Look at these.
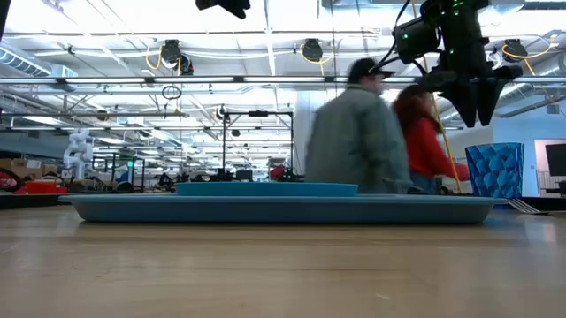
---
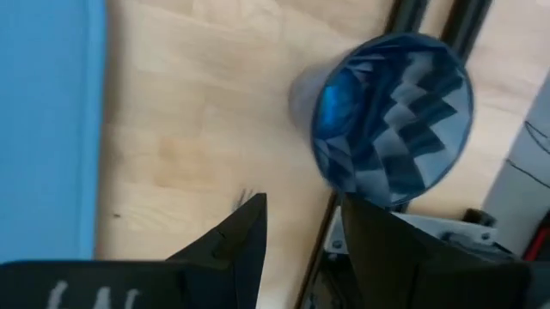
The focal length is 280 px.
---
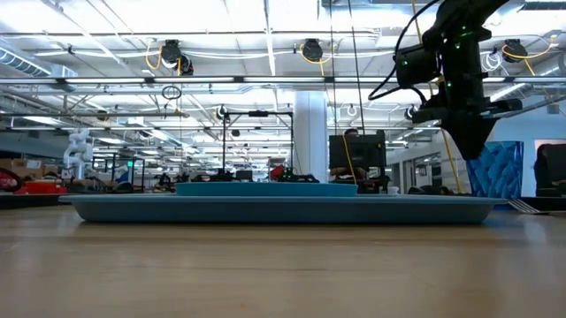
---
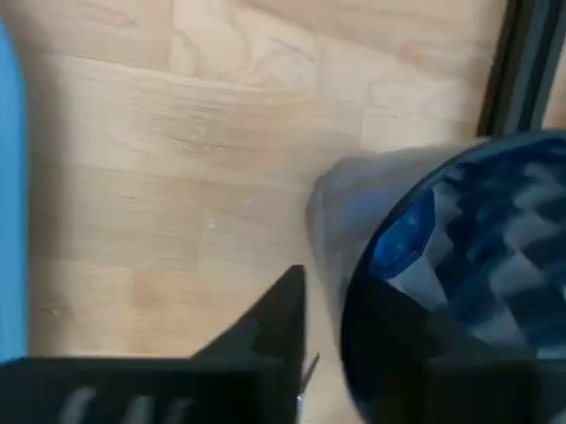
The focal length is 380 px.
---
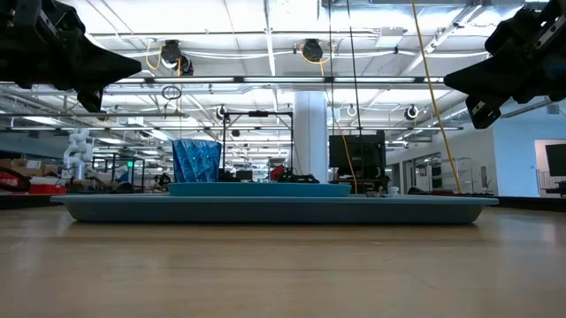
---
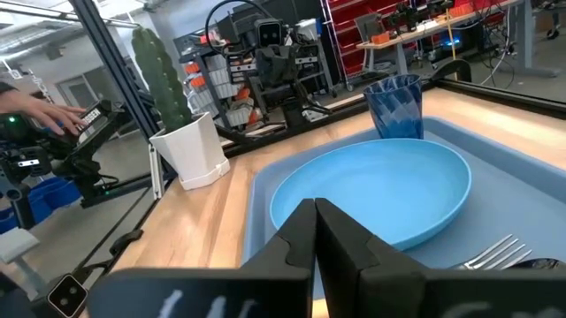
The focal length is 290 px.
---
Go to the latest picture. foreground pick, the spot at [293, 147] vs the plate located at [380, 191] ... the plate located at [380, 191]
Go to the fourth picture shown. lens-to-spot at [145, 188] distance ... 0.181 meters
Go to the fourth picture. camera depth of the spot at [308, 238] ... 0.197 meters
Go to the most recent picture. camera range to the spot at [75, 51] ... 3.928 meters
